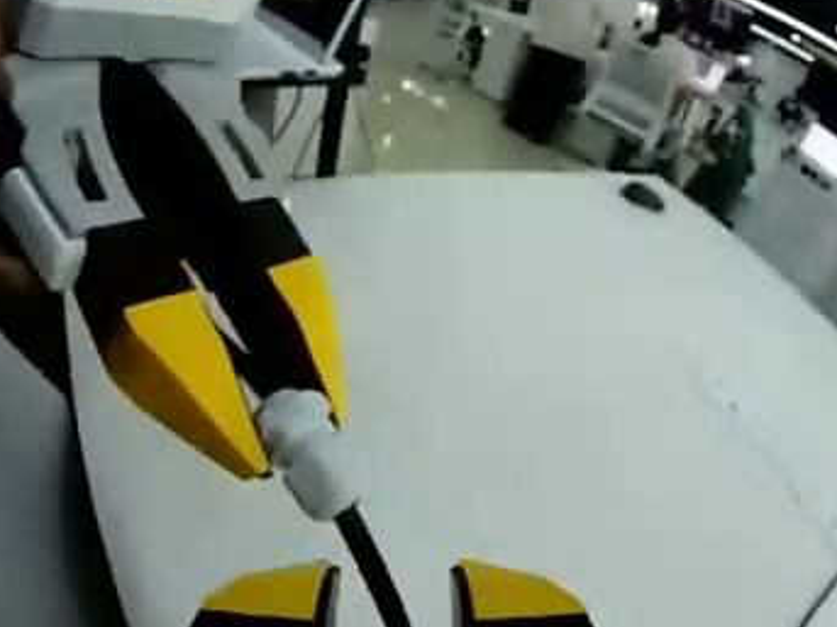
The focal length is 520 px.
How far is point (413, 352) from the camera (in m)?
0.44
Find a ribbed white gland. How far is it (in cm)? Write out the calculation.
Pixel: (301, 452)
Edge pixels: (284, 388), (329, 519)
Apparent size = √((329 − 284)² + (519 − 388)²) = 139 px
Physical size ≈ 3.4 cm
Depth = focal length × physical size ÷ apparent size = 520 × 3.4 ÷ 139 = 12.7 cm
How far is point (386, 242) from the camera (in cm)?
57.1
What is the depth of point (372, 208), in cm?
62.5
